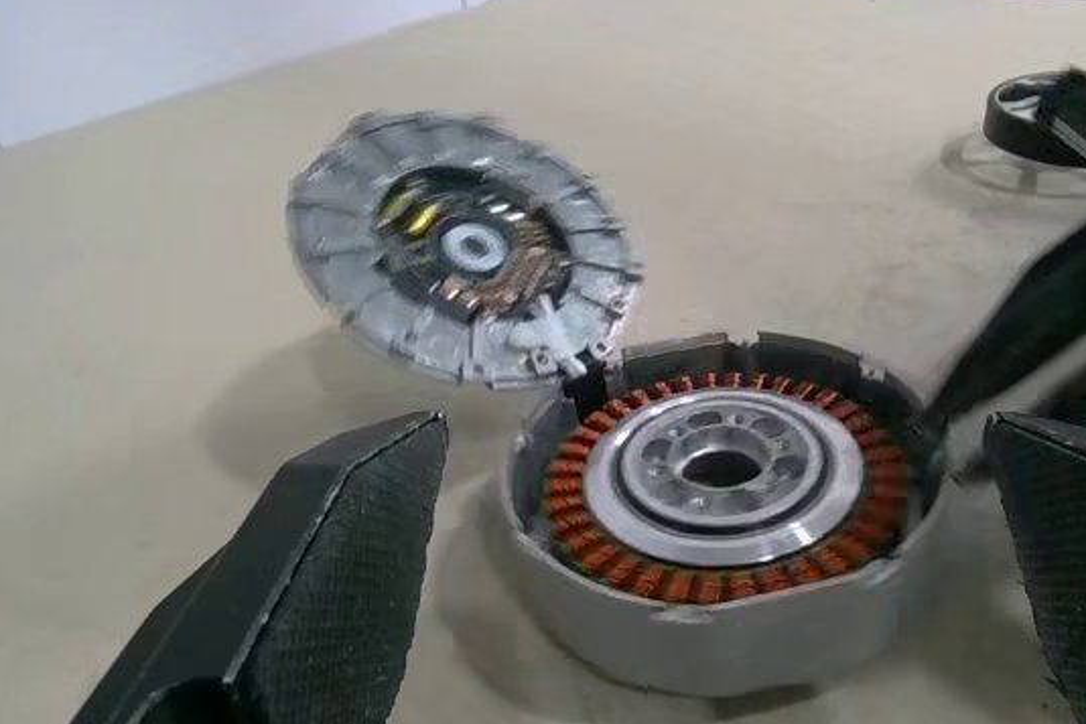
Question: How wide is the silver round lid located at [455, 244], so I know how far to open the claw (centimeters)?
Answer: About 7.9 cm.

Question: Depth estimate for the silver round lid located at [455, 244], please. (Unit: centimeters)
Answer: About 18.6 cm.

